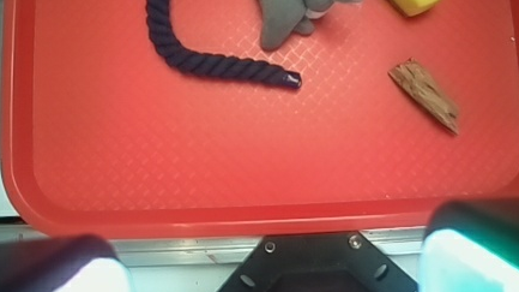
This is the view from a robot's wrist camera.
Prompt: To slide the red tray at (156,174) toward the centre of the photo, which side of it should you push on, right or left?
(a) left (b) right
Response: a

Prompt: If only the right half of the picture were blacked out, would the red tray at (156,174) be mostly blacked out too?
(a) yes (b) no
Response: b

